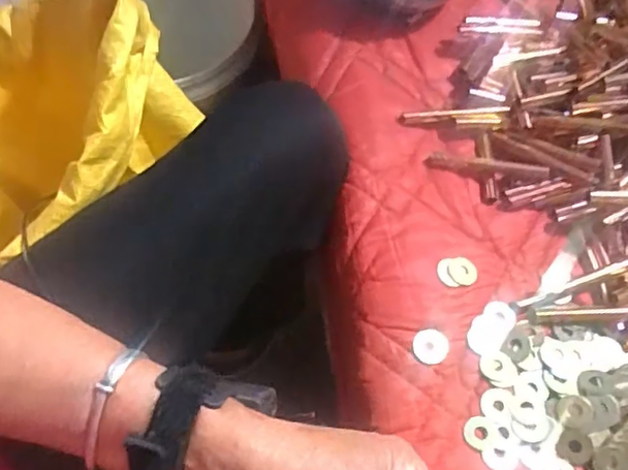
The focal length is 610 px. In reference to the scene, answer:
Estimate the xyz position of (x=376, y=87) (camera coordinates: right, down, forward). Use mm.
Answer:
(52, -123, 511)

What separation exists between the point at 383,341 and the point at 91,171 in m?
0.28

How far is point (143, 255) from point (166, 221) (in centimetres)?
3.2

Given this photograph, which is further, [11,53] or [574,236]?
[11,53]

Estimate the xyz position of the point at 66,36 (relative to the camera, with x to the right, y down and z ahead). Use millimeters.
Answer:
(-239, -192, 597)

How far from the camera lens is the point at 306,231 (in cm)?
47.2

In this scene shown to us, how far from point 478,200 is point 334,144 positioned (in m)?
0.12

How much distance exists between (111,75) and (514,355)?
374mm

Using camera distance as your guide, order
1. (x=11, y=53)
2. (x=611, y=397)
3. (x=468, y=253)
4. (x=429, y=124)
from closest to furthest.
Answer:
(x=611, y=397), (x=468, y=253), (x=429, y=124), (x=11, y=53)

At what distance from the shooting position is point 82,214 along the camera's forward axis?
0.44 meters

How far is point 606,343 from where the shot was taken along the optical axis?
430 millimetres

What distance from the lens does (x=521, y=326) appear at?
1.425ft

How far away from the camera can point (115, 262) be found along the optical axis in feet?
1.50

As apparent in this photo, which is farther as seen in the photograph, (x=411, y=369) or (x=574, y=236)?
(x=574, y=236)

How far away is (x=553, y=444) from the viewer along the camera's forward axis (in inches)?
15.62

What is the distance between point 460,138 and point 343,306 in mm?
172

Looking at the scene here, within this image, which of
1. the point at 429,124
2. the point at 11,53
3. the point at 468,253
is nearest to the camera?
the point at 468,253

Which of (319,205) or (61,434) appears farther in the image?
(319,205)

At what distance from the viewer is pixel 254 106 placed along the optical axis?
0.43m

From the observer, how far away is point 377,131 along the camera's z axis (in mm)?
494

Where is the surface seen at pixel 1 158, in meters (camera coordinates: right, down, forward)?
(-0.346, -0.085, 0.683)

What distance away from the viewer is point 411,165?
489 millimetres

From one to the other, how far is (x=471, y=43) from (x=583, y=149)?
0.13 meters
